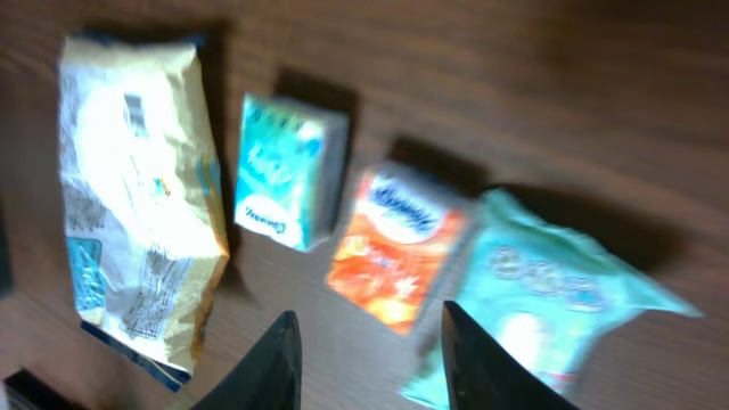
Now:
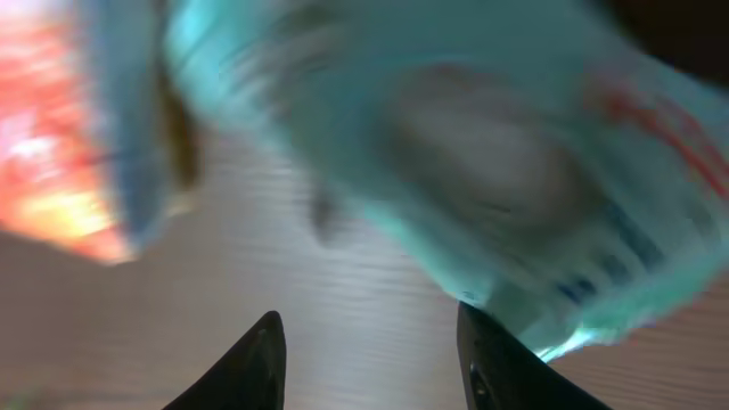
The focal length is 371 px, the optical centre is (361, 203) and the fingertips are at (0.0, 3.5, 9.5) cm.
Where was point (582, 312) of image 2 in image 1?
out of view
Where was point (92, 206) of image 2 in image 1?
[410, 311]
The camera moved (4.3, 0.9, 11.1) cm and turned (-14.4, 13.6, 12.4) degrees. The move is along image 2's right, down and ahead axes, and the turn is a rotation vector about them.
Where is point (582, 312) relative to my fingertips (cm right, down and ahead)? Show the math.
In image 1: out of view, so can't triangulate
Depth by eye ≈ 10.6 cm
Right of the camera = (x − centre x) × depth / focal length = (582 − 361) × 10.6 / 371 = 6.3 cm
Down from the camera = (y − centre y) × depth / focal length = (312 − 203) × 10.6 / 371 = 3.1 cm
From the fingertips = (right, down, depth) − fingertips = (6.3, 3.1, 10.6) − (0.0, 3.5, 9.5) = (6.3, -0.4, 1.1) cm
Between the fingers? no
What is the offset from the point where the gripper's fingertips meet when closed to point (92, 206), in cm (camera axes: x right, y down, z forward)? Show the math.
In image 1: (410, 311)
Lens distortion: small
With the camera's turn undone = (410, 311) rotated by (14.4, -13.6, -12.4) degrees = (333, 212)
Disparity in x = 333 − 92 = 241 px
Pixels from centre = 333 − 361 = -28 px
Depth = (focal length × move right − pixels from centre × move ahead) / disparity = (371 × 4.3 − (-28) × 11.1) / 241 = (1595.3 − (-310.8)) / 241 = 1906.1 / 241 = 7.9 cm
Right of the camera = (x − centre x) × depth / focal length = (92 − 361) × 7.9 / 371 = -5.7 cm
Down from the camera = (y − centre y) × depth / focal length = (206 − 203) × 7.9 / 371 = 0.1 cm
From the fingertips = (right, down, depth) − fingertips = (-5.7, 0.1, 7.9) − (0.0, 3.5, 9.5) = (-5.7, -3.4, -1.6) cm
Between the fingers? no
